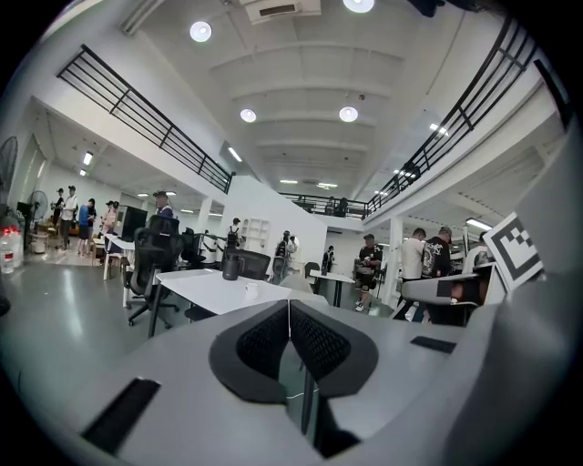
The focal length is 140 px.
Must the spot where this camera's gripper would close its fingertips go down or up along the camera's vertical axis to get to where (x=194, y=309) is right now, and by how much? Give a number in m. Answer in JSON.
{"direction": "down", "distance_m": 0.536}

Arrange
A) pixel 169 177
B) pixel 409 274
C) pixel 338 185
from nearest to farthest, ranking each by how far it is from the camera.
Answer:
1. pixel 409 274
2. pixel 169 177
3. pixel 338 185

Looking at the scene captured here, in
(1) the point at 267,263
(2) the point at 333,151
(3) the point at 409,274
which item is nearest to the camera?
(1) the point at 267,263

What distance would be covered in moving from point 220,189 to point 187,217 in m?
2.143

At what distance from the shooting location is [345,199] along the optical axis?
555.4cm

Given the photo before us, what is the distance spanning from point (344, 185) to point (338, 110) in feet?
13.020

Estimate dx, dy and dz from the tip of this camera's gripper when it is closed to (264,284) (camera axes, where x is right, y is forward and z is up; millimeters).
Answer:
(-225, 1030, -381)

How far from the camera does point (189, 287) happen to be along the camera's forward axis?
0.705 meters

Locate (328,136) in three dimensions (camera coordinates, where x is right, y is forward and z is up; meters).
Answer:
(1.570, 4.778, 4.011)

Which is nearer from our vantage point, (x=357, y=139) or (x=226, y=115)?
(x=226, y=115)

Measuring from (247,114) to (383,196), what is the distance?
17.874ft

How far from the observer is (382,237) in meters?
5.093

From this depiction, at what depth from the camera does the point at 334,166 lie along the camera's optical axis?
619.0 centimetres

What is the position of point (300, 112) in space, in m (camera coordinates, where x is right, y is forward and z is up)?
(0.379, 4.020, 4.454)

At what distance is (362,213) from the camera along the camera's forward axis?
5410 mm

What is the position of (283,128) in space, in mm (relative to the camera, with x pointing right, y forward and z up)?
(-245, 4832, 4359)

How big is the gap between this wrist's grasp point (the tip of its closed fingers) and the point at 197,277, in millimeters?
1125

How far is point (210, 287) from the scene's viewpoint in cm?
80.6

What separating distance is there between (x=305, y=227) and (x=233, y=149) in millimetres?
4233

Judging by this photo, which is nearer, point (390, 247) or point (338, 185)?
point (390, 247)

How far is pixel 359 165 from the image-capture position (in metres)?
5.790

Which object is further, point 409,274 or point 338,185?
point 338,185

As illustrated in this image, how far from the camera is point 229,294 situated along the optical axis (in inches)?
30.24

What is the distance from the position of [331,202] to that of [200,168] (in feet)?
16.717

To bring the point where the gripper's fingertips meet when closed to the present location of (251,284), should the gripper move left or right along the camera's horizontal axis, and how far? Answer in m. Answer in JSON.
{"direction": "left", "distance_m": 0.231}

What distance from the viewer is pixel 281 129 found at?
488.6 centimetres

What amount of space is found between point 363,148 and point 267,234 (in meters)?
5.336
